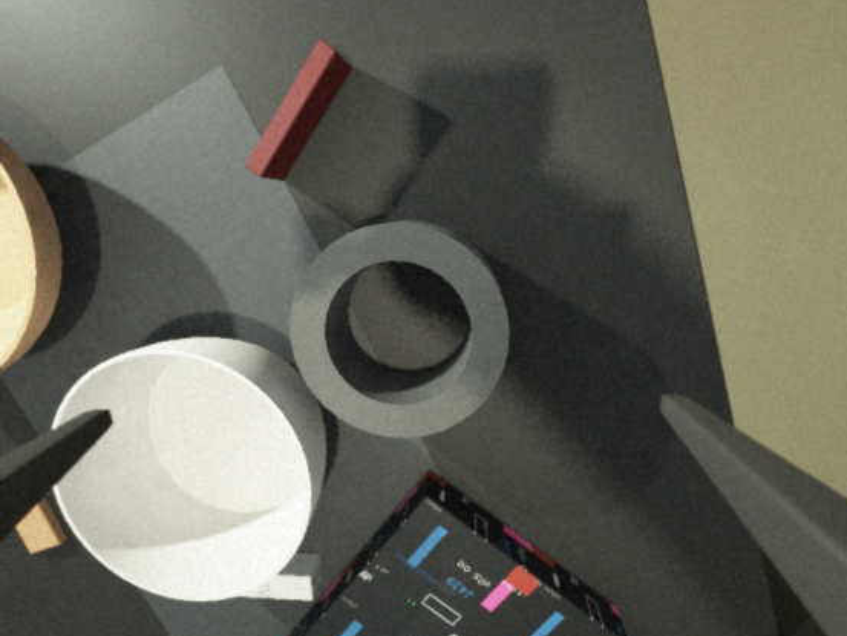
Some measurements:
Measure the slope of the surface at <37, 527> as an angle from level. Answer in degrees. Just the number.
0
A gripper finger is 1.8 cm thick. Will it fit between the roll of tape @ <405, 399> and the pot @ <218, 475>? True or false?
False.
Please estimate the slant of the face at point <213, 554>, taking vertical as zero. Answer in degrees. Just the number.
10
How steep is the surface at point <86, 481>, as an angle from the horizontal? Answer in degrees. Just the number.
85
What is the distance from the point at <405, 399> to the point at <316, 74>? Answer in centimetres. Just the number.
17.3
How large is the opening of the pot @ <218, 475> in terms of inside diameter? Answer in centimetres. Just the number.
14.2
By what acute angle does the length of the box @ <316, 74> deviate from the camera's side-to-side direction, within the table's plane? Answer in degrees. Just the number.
55
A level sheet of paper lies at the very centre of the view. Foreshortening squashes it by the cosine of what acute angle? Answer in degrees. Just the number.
14
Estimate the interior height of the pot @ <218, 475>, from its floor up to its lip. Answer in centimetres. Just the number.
6.0
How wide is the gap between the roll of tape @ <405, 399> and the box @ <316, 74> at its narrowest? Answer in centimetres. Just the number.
5.2
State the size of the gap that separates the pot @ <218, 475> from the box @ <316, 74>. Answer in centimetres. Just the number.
9.3
